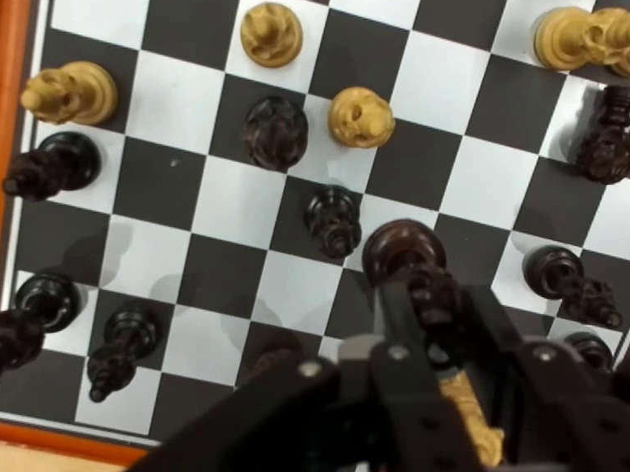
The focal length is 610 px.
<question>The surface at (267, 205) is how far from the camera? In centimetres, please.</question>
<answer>approx. 30 cm</answer>
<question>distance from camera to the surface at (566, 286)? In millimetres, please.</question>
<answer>approx. 281 mm</answer>
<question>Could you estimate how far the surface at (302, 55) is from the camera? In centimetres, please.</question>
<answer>approx. 28 cm</answer>
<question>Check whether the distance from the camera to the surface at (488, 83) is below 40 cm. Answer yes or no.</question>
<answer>yes</answer>
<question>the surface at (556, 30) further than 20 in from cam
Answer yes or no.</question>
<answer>no</answer>
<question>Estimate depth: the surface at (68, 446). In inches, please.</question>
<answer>approx. 13 in</answer>
